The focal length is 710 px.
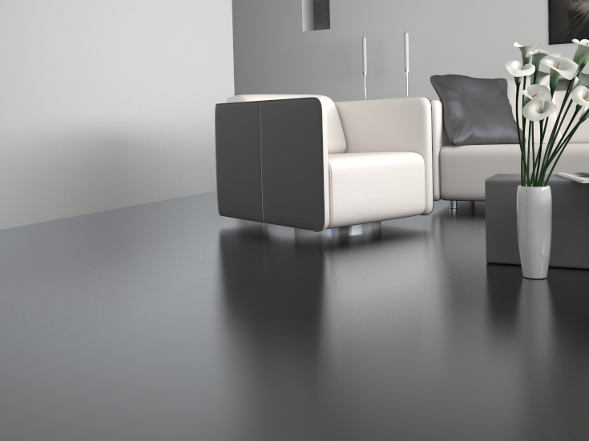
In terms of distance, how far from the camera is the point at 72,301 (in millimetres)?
2250

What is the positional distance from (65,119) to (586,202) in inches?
119

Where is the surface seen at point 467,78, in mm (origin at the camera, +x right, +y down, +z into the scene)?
(1081, -890, 4371)

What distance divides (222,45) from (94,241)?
2.87m

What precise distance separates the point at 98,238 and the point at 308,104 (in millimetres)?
1234

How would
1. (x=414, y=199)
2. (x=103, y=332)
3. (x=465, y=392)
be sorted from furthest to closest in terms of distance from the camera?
(x=414, y=199), (x=103, y=332), (x=465, y=392)

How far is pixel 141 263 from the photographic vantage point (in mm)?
2828

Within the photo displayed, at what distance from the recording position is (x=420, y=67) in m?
6.66

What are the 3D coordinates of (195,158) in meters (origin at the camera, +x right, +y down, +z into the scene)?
(-0.78, -0.49, 5.52)

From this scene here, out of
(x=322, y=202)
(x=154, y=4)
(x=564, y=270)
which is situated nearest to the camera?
(x=564, y=270)

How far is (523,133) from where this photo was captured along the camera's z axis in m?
2.34

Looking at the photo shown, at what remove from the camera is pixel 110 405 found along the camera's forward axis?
1424 millimetres

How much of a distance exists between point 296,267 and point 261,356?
101 centimetres

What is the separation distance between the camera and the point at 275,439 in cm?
126

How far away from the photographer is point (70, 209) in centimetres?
433

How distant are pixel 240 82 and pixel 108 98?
3.12 m

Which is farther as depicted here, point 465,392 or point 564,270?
point 564,270

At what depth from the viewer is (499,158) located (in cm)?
407

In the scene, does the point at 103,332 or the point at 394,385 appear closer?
the point at 394,385

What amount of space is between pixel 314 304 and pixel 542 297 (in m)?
0.69

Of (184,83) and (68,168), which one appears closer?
(68,168)

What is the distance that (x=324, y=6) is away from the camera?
7.30m

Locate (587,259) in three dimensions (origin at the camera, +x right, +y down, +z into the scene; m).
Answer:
(1.03, 0.13, 2.54)
